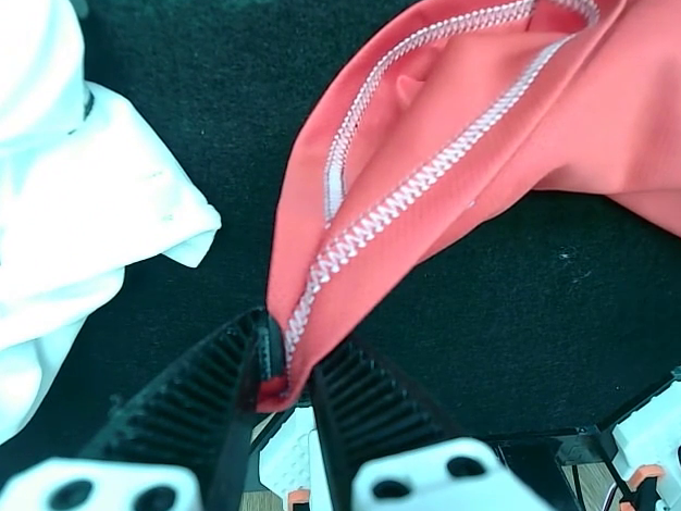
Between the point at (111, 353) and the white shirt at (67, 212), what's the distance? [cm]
9.2cm
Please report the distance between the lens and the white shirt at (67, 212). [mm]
177mm
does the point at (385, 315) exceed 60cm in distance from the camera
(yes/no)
no
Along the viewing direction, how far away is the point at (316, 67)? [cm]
17.6cm
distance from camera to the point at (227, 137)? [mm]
187mm
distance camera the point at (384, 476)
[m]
0.077m
